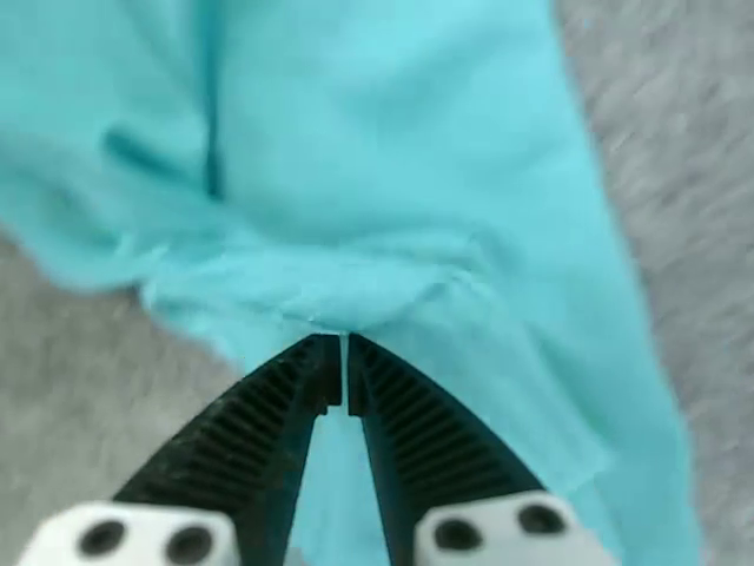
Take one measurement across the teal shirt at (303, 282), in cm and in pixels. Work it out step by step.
Physical size: about 16.2 cm
Opposite edges: (59, 282), (640, 282)
Size in the image = 640 - 59 = 581 px
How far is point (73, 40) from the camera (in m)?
0.122
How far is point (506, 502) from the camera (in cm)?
7.9
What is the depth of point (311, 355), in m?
0.122
